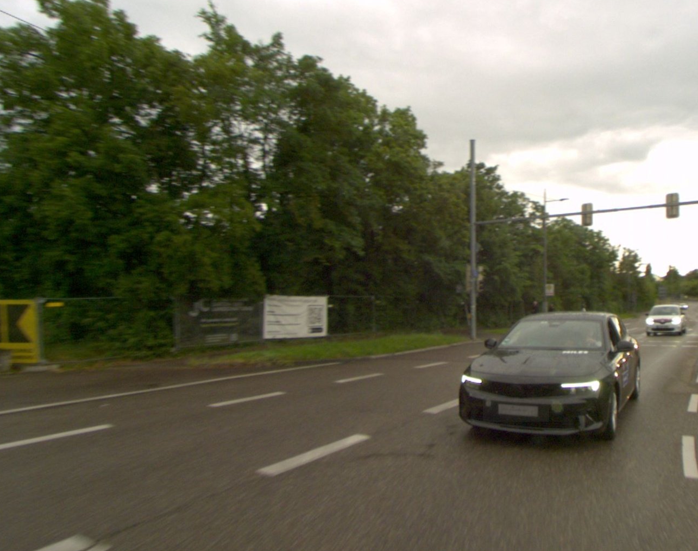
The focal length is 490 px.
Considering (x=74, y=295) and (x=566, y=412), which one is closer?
(x=566, y=412)

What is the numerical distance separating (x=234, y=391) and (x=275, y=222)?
9198mm

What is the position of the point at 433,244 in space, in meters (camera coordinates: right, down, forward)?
(5.03, -1.73, 27.89)

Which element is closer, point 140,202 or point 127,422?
point 127,422

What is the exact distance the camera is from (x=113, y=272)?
1638 cm

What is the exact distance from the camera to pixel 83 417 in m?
8.97

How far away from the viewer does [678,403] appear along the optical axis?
7830 millimetres

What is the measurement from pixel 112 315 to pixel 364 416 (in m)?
12.2

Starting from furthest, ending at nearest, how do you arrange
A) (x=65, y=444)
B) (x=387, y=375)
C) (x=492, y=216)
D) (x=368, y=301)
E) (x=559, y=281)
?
(x=559, y=281) → (x=492, y=216) → (x=368, y=301) → (x=387, y=375) → (x=65, y=444)

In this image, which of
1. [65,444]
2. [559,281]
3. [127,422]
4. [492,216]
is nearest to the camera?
[65,444]

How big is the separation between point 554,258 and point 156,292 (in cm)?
4546

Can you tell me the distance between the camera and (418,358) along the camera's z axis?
652 inches

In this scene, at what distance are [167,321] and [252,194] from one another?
521cm

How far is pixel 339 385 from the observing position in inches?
435

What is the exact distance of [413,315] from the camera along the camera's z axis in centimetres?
2742

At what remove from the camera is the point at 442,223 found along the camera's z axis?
96.3ft

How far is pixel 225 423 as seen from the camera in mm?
7737

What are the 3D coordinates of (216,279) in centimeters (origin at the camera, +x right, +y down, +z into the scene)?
(-396, 17, 1672)

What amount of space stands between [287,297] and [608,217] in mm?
14011

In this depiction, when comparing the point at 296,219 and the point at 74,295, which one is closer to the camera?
the point at 296,219

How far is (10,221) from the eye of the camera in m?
17.9

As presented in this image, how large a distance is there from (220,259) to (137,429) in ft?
29.8

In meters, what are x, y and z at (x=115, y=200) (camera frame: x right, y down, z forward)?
(-6.67, -2.15, 16.48)
